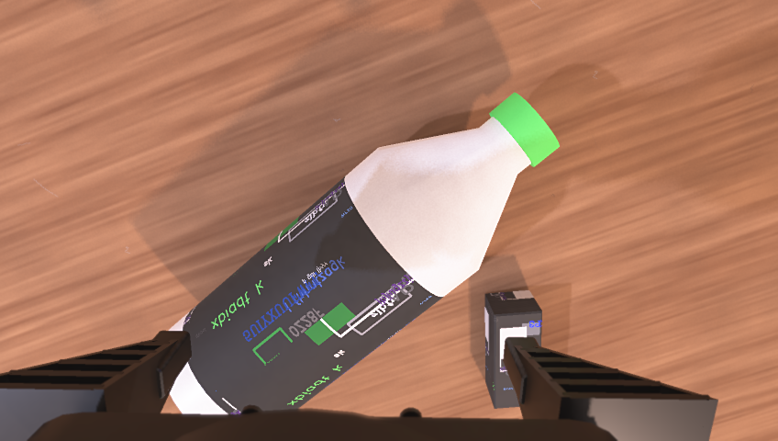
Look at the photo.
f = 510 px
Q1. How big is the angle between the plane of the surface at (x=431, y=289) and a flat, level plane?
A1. 33 degrees

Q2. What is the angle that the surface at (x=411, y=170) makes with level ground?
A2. 55 degrees

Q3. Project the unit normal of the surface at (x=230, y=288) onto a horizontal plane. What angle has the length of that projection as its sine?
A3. 73 degrees

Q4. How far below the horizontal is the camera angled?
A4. 71 degrees

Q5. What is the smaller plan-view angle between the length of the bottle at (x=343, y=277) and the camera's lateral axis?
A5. 41 degrees

